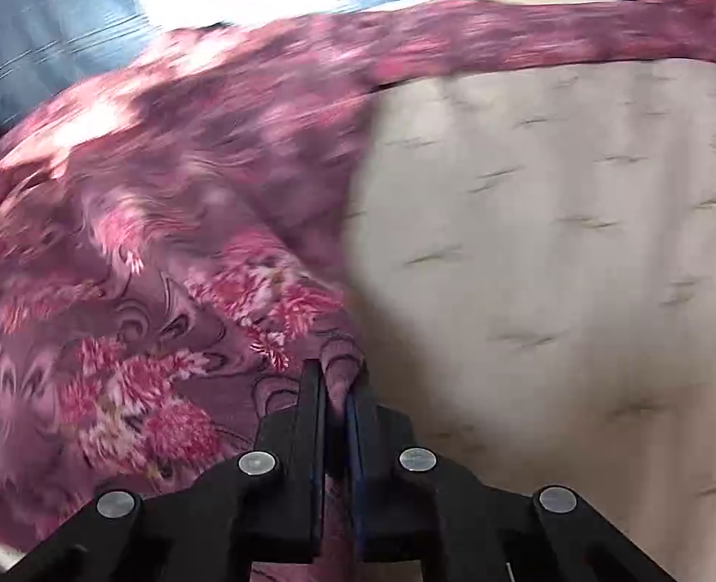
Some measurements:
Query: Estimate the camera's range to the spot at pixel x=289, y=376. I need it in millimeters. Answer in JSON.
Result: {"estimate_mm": 129}
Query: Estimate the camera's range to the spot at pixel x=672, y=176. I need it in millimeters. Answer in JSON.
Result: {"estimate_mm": 174}
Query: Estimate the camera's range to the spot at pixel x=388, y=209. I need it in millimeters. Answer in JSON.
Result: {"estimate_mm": 205}
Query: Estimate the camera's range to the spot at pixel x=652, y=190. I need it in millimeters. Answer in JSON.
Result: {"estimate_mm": 173}
